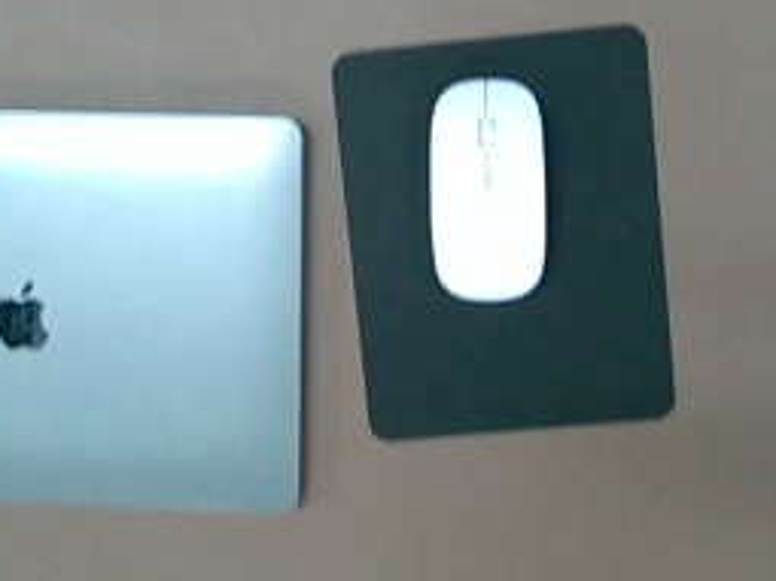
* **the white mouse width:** 57 mm
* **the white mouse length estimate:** 113 mm
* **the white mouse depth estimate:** 598 mm
